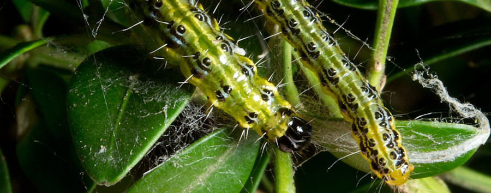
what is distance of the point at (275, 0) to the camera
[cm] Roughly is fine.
About 6cm.

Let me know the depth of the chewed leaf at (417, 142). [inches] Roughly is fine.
About 2in.

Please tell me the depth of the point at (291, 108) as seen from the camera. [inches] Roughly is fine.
About 2in.

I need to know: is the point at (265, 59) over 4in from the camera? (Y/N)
N.

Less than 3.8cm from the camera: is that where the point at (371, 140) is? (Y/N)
N.

